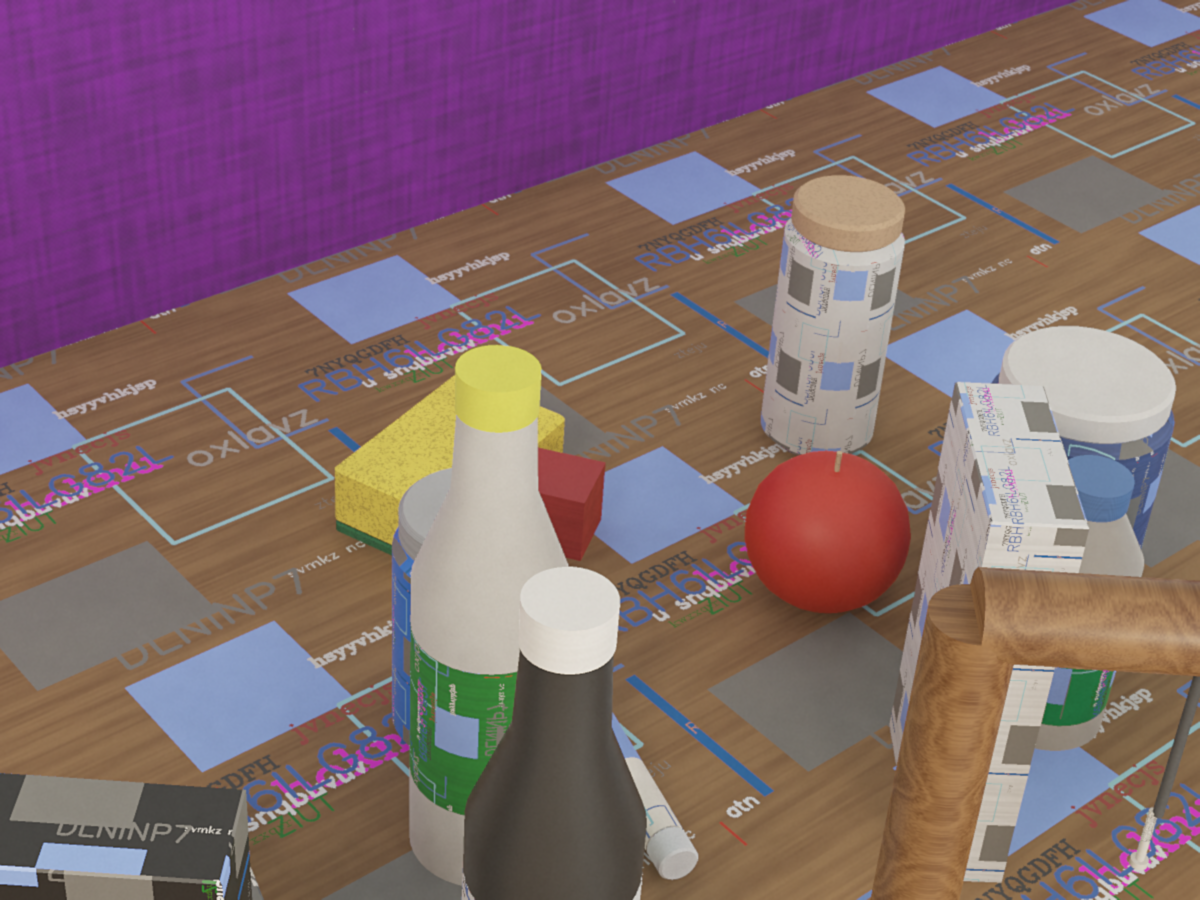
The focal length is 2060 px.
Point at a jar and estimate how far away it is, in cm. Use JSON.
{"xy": [833, 315], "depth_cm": 102.7}
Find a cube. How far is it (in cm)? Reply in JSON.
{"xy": [571, 498], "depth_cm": 98.6}
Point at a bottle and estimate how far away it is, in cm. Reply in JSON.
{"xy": [474, 596], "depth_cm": 74.7}
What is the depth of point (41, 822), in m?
0.60
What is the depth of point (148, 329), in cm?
115.0
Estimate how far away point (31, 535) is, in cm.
99.6
